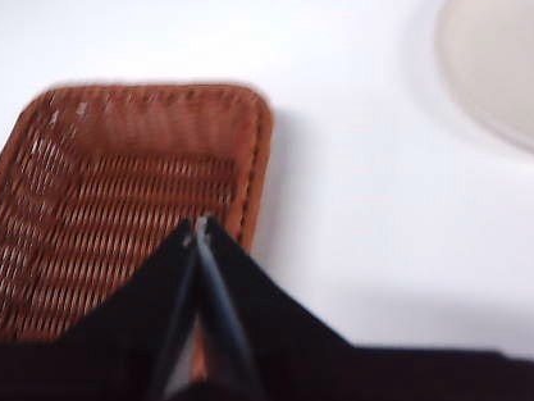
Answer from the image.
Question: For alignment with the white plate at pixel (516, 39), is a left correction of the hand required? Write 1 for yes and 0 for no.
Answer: 0

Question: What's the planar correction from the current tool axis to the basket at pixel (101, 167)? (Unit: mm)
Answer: Shift 77 mm to the left and 128 mm down.

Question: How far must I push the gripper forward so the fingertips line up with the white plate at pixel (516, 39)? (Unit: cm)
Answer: Roughly 31.8 cm ahead of the tips.

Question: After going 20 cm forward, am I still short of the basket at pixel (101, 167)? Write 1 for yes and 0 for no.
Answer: 1

